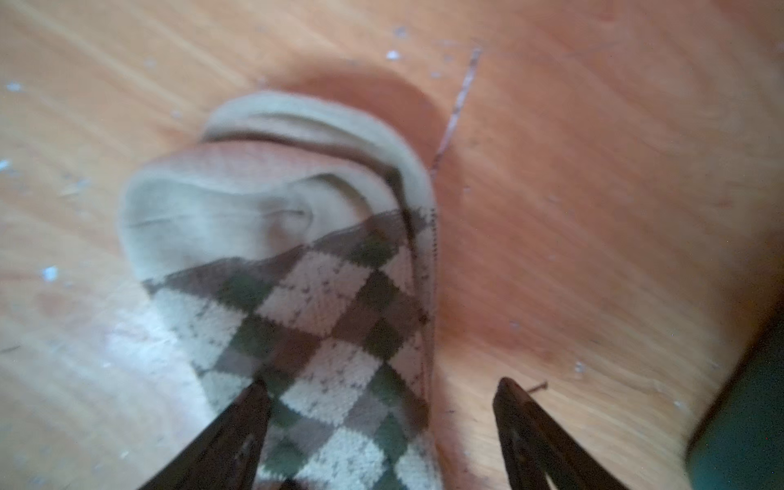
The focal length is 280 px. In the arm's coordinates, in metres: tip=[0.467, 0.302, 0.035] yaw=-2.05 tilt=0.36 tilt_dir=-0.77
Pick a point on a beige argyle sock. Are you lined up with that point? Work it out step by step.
Beige argyle sock: pixel (279, 225)
Spot straight below the gripper: (380, 390)
Error right in the image: about -0.033 m
Error up in the image: about 0.054 m
Image right, in the arm's axes = (cos(yaw), sin(yaw)) = (cos(-2.05), sin(-2.05)) = (-0.461, -0.887)
Image up, in the arm's axes = (-sin(yaw), cos(yaw)) = (0.887, -0.461)
Move = error right * image right + error up * image up = -0.033 * (-0.461, -0.887) + 0.054 * (0.887, -0.461) = (0.063, 0.004) m
New position = tip + move = (0.467, 0.302) + (0.063, 0.004) = (0.530, 0.306) m
Length of the move = sqrt(0.063^2 + 0.004^2) = 0.063 m
Lined up (within 0.02 m)? 0.063 >= 0.02, so no
